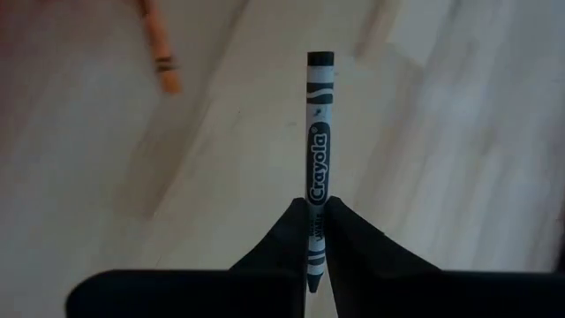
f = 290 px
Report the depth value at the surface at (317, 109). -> 0.090m
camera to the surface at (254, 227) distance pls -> 0.166m
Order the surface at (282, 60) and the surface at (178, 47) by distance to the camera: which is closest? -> The surface at (178, 47)
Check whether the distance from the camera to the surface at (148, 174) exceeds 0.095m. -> Yes
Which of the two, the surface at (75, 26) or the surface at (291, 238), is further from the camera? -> The surface at (75, 26)
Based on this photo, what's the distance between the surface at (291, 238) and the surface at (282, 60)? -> 0.123m
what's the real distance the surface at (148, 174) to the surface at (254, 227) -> 0.064m
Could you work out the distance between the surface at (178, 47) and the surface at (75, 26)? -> 0.044m
